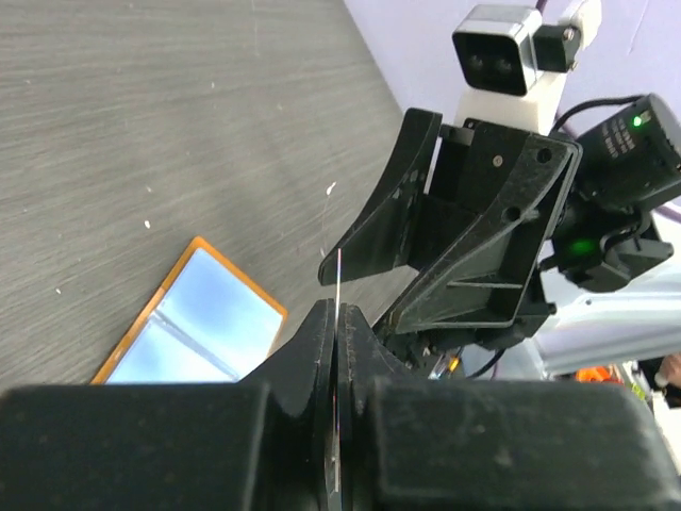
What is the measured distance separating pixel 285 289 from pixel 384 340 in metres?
0.14

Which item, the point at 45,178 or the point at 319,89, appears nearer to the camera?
the point at 45,178

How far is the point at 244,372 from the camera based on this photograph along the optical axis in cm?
34.9

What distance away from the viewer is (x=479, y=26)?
9.46 inches

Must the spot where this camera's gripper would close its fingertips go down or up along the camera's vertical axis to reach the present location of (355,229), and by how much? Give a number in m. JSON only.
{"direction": "up", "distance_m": 0.033}

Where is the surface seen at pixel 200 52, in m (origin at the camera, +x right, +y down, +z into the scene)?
(-0.135, -0.196, 0.443)

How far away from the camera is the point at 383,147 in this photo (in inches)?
25.84

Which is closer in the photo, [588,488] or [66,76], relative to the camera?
[588,488]

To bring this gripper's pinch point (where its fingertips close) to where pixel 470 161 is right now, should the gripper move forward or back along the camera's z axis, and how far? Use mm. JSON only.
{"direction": "forward", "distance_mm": 116}

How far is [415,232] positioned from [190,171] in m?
0.20

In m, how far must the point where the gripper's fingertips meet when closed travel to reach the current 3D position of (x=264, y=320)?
0.24

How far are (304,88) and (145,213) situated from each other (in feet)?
0.96

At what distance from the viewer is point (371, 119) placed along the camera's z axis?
659 millimetres

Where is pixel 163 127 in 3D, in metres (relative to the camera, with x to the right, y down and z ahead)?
(-0.147, -0.106, 0.380)

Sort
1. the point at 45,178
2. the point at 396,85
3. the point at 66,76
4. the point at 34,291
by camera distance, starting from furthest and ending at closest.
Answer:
the point at 396,85
the point at 66,76
the point at 45,178
the point at 34,291

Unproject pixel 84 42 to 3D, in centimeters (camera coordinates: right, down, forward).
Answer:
(-19.7, -16.4, 35.1)

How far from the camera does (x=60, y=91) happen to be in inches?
12.72

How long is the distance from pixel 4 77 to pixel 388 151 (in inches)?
18.36

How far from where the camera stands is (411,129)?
276mm

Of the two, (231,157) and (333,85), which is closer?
(231,157)

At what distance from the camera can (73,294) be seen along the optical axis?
285mm

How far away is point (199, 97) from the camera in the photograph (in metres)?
0.42

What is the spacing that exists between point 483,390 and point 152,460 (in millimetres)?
24

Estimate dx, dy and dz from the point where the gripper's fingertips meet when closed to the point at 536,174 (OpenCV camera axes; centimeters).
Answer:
(9.9, -5.9, 7.5)

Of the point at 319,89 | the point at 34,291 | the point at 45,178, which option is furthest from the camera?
the point at 319,89

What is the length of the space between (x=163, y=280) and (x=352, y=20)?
0.57 meters

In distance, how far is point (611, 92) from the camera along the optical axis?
627mm
